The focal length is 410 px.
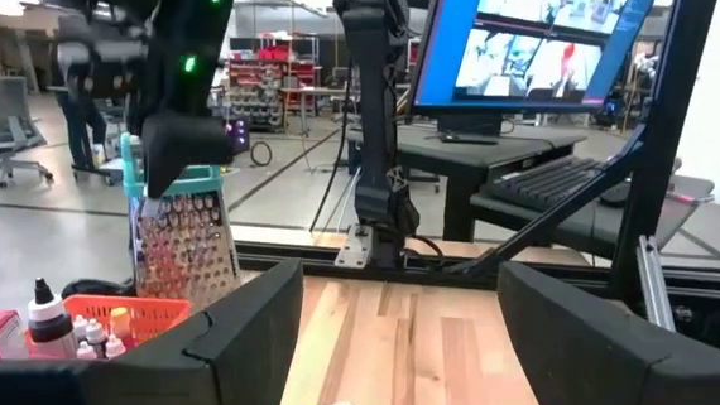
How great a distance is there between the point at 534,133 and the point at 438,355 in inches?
37.04

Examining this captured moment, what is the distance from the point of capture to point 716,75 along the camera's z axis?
330.4cm

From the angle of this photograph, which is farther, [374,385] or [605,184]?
[605,184]

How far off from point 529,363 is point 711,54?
14.627 feet

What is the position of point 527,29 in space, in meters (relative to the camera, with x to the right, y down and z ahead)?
(0.379, -0.392, 0.920)

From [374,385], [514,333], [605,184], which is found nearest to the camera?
[514,333]

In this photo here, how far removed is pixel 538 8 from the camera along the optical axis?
2.954 feet

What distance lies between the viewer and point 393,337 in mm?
520

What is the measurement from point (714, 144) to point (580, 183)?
3653 mm

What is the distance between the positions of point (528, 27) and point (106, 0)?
0.89m

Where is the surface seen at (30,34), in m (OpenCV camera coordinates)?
(-3.826, -1.952, 4.768)

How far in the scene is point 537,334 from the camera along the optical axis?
0.09 m

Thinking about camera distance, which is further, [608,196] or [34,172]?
[34,172]

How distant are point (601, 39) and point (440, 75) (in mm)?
524

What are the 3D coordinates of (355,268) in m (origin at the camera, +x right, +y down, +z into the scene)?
(-0.007, 0.106, 0.658)

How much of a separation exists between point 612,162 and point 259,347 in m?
0.63

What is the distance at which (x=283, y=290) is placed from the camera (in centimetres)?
8.8

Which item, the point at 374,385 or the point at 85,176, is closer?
the point at 374,385

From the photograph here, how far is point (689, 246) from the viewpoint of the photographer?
289.2cm

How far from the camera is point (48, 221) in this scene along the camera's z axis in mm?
3220

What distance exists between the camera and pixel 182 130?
0.31 meters

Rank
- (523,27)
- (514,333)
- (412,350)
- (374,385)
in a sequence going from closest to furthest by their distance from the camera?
(514,333) < (374,385) < (412,350) < (523,27)

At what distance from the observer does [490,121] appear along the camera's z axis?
113.1 cm
